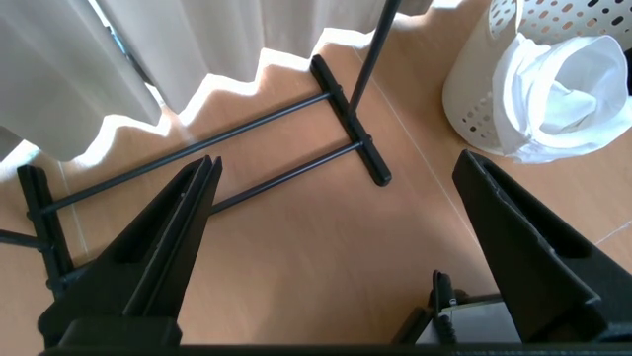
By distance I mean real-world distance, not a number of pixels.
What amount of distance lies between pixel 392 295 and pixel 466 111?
484mm

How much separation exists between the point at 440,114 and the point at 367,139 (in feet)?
0.821

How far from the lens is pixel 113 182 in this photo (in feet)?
2.477

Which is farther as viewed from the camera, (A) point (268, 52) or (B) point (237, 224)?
(A) point (268, 52)

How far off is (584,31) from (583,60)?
33.0 centimetres

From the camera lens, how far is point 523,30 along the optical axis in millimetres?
862

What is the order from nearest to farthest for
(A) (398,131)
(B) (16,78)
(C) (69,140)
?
1. (B) (16,78)
2. (C) (69,140)
3. (A) (398,131)

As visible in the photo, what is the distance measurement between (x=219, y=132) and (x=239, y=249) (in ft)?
1.012

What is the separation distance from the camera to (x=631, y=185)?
89.8cm

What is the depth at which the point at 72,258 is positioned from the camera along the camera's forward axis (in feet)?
2.335

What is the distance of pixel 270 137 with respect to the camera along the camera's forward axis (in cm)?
84.7

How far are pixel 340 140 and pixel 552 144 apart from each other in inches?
18.09

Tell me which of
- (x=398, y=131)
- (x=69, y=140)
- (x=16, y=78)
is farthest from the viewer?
(x=398, y=131)

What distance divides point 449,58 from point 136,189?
0.947m

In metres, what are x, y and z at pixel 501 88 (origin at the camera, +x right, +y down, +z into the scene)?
(0.346, -0.164, 0.590)

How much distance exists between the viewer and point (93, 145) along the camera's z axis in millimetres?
794

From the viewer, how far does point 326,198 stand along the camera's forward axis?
2.653 ft

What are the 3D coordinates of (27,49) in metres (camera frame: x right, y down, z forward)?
(-0.488, -0.218, 0.550)

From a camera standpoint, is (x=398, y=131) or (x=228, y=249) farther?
(x=398, y=131)

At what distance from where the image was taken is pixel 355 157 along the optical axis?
2.784ft

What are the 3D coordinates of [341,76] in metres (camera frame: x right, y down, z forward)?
(0.081, -0.289, 0.923)

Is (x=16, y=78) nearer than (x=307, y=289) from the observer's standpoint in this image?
Yes

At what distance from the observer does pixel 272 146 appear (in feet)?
2.753
